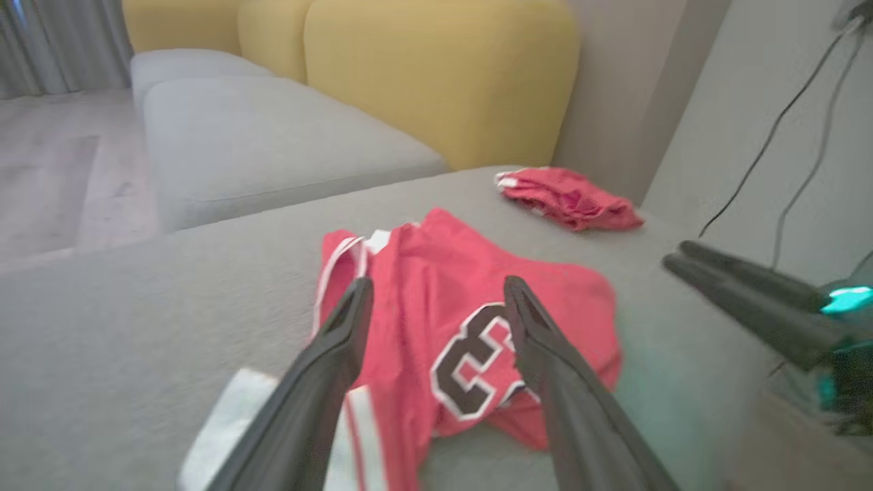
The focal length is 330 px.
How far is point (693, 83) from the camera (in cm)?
83.8
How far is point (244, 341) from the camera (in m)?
0.24
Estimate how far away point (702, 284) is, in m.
0.18
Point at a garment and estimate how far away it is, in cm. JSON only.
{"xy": [550, 189], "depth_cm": 43.6}
